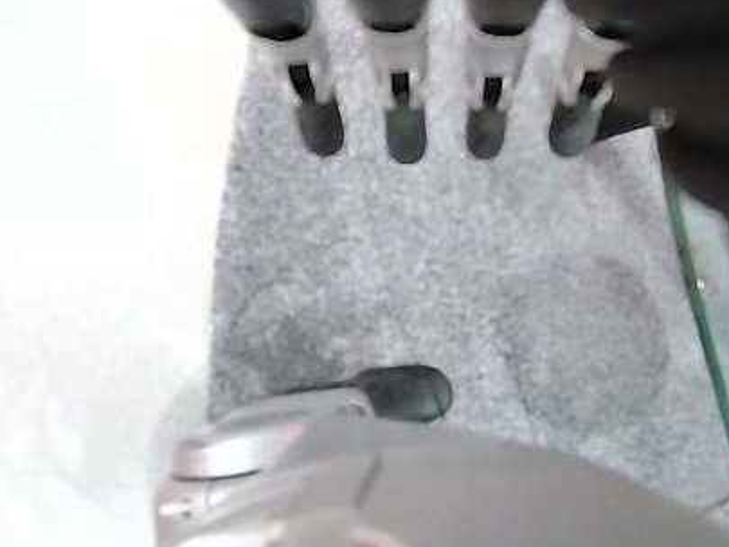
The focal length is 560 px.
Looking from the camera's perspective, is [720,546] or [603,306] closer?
[720,546]

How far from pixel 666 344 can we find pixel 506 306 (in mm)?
202

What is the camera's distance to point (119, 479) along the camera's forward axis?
64.8 cm

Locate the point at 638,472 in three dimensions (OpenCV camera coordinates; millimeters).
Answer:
(317, 232, 617)

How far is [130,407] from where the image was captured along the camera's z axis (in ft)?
2.162

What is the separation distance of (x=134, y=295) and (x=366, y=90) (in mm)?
359

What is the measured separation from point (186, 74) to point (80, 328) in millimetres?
313

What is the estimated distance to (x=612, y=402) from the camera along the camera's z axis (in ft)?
2.068

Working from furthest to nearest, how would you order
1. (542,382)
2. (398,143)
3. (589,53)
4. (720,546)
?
(542,382) → (398,143) → (589,53) → (720,546)

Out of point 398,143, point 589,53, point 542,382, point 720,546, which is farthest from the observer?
point 542,382

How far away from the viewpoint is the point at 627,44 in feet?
0.276

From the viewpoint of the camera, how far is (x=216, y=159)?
2.270 ft

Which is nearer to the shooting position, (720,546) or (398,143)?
(720,546)

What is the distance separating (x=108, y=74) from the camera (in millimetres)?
706

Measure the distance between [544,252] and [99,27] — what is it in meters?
0.583

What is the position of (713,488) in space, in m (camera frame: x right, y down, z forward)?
(0.408, 0.253, 0.611)

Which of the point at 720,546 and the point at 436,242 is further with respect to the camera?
the point at 436,242

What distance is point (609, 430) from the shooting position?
62.5 cm

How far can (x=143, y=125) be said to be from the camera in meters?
0.698

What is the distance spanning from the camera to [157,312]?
672mm

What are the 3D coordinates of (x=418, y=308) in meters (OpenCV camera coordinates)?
(0.064, 0.042, 0.660)

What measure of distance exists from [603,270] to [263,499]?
0.595 metres

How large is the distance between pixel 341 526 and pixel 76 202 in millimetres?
649
